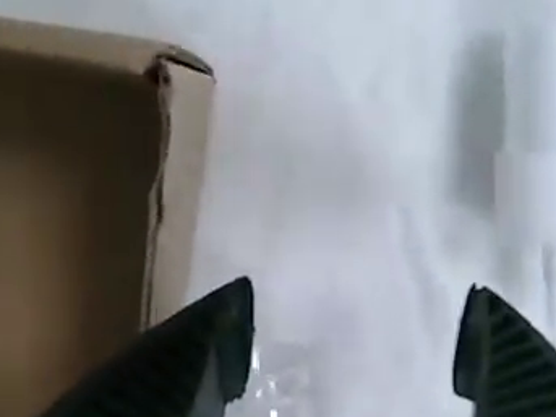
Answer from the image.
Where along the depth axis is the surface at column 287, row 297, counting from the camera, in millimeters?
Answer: approximately 164 mm
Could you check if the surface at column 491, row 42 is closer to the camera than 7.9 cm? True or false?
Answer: false
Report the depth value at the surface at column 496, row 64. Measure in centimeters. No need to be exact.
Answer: approximately 15 cm
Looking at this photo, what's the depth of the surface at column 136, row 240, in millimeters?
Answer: approximately 159 mm
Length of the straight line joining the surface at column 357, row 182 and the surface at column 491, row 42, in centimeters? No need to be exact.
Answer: approximately 4 cm
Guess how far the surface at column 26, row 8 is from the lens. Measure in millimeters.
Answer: approximately 157 mm
